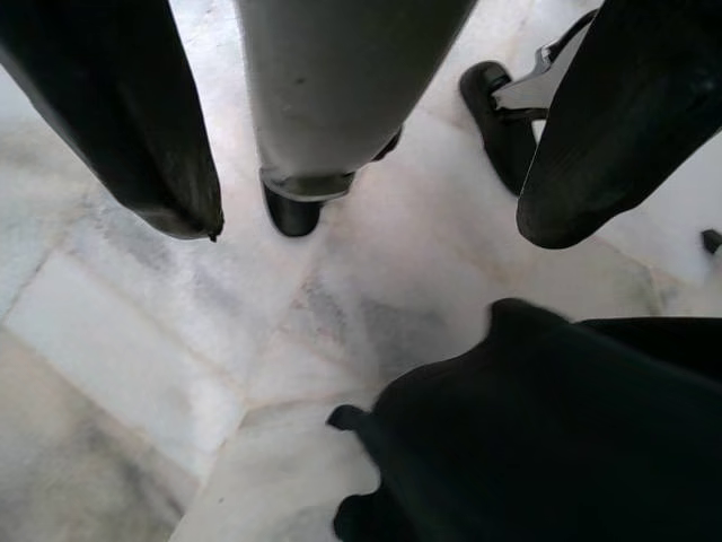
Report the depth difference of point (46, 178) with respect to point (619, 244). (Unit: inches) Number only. -4.2
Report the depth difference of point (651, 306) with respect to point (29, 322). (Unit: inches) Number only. 4.6
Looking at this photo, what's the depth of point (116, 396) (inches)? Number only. 20.7
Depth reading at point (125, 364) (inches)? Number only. 20.7
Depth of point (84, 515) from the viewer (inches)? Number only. 20.5
